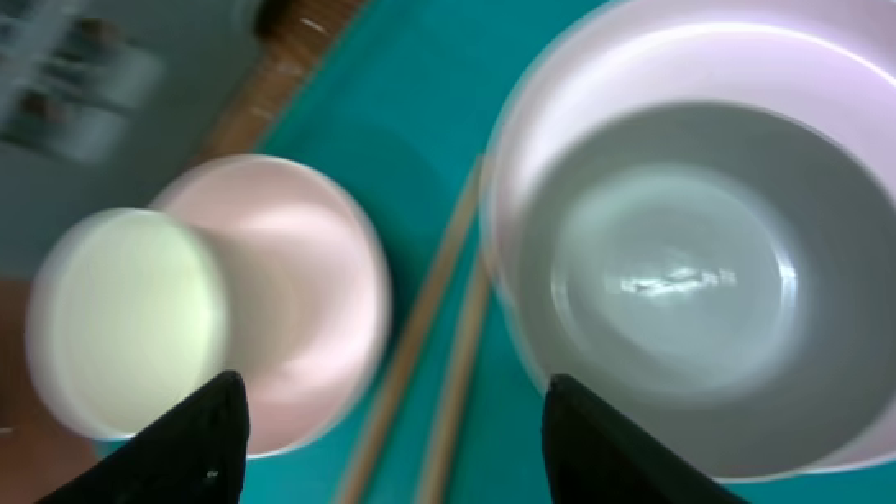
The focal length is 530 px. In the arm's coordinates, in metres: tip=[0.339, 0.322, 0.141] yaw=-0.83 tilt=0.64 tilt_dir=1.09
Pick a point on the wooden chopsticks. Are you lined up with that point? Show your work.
Wooden chopsticks: at (458, 355)
Going straight down, the gripper lands at: (474, 339)
Gap right in the image ≈ -0.007 m
Gap up in the image ≈ -0.007 m
Image right, in the arm's axes = (cos(yaw), sin(yaw)) = (cos(-0.83), sin(-0.83)) = (0.675, -0.738)
Image up, in the arm's axes = (-sin(yaw), cos(yaw)) = (0.738, 0.675)
Move = gap right × image right + gap up × image up = -0.007 × (0.675, -0.738) + (-0.007) × (0.738, 0.675) = (-0.010, 0.000) m
Goal = tip + move = (0.339, 0.322) + (-0.010, 0.000) = (0.329, 0.322) m
Distance to move = √((-0.010)² + 0.000²) = 0.010 m
Lined up (within 0.02 m)? 0.010 < 0.02, so yes
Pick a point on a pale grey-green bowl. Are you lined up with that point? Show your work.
Pale grey-green bowl: at (709, 274)
Going straight down, the gripper lands at: (474, 339)
Gap right in the image ≈ 0.094 m
Gap up in the image ≈ 0.028 m
Image right, in the arm's axes = (cos(yaw), sin(yaw)) = (cos(-0.83), sin(-0.83)) = (0.675, -0.738)
Image up, in the arm's axes = (-sin(yaw), cos(yaw)) = (0.738, 0.675)
Move = gap right × image right + gap up × image up = 0.094 × (0.675, -0.738) + 0.028 × (0.738, 0.675) = (0.084, -0.050) m
Goal = tip + move = (0.339, 0.322) + (0.084, -0.050) = (0.423, 0.272) m
Distance to move = √(0.084² + (-0.050)²) = 0.098 m
Lined up (within 0.02 m)? 0.098 ≥ 0.02, so no
